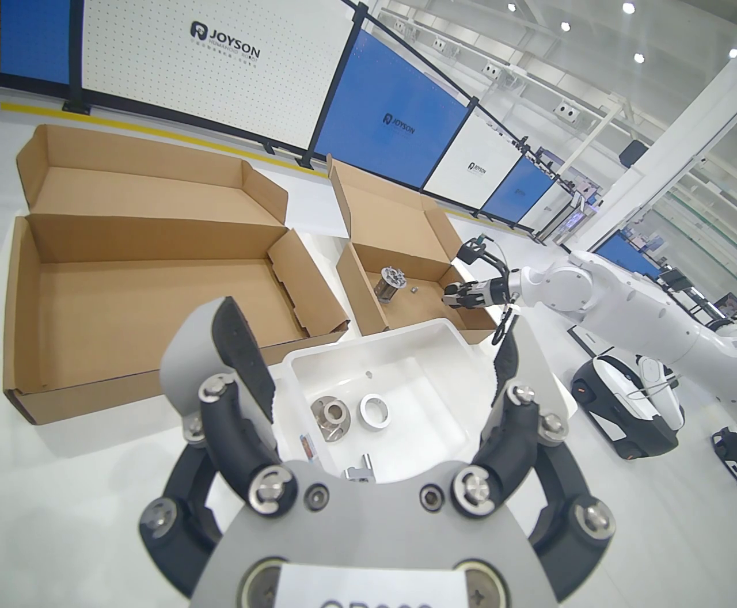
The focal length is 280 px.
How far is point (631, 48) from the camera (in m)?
3.045
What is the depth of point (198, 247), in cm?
41.1
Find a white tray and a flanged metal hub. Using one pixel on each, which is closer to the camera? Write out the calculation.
White tray: at (449, 346), depth ≈ 45.5 cm
Flanged metal hub: at (329, 418), depth ≈ 34.1 cm
Depths: 34.1 < 45.5
Closer: flanged metal hub
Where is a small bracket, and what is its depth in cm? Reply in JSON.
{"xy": [360, 469], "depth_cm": 31.9}
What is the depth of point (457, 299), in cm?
57.7
